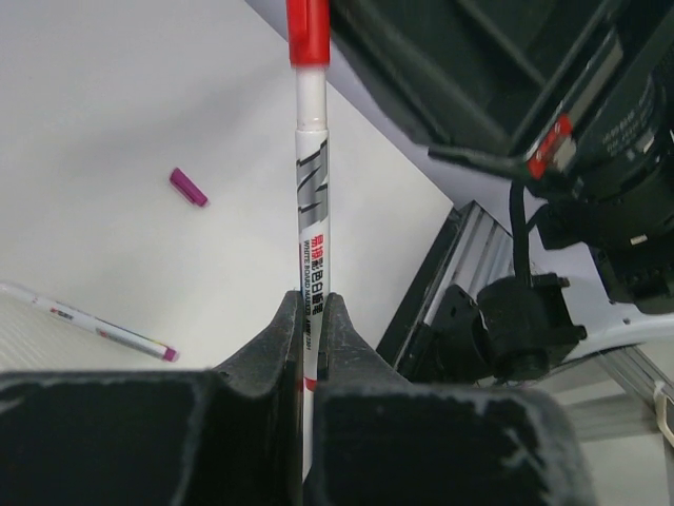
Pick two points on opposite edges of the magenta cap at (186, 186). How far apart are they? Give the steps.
Actual size: about 4.2 cm
Edges: (172, 172), (204, 204)
Size in pixels = sqrt((204 - 172)^2 + (204 - 172)^2) = 45 px
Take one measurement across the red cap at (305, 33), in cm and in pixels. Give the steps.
Actual size: about 1.0 cm
Edges: (289, 33), (329, 33)
Size in pixels = 329 - 289 = 40 px
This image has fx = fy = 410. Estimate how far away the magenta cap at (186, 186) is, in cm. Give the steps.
Depth = focal length * actual size / size in pixels = 410 * 4.2 / 45 = 38.3 cm
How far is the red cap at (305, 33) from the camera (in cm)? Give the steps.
Depth = focal length * actual size / size in pixels = 410 * 1.0 / 40 = 10.2 cm
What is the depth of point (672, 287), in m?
0.21
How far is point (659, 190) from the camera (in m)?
0.18
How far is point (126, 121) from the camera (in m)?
0.39
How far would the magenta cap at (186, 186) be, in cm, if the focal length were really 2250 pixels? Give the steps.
Depth = focal length * actual size / size in pixels = 2250 * 4.2 / 45 = 210.0 cm
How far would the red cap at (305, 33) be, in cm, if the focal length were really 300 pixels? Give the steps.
Depth = focal length * actual size / size in pixels = 300 * 1.0 / 40 = 7.5 cm
